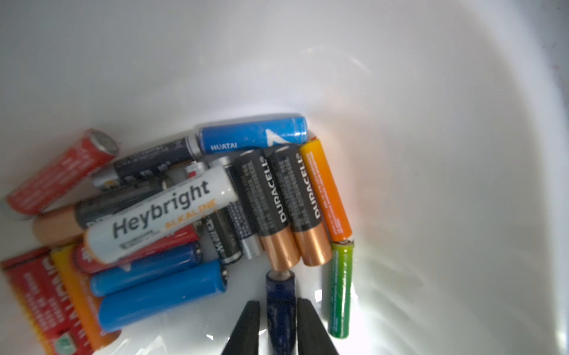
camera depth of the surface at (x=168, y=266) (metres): 0.082
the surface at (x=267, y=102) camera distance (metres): 0.084
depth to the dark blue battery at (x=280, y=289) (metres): 0.085
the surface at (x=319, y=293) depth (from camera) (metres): 0.096
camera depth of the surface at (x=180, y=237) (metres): 0.080
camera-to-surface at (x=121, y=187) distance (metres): 0.078
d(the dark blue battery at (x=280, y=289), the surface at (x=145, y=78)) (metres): 0.098
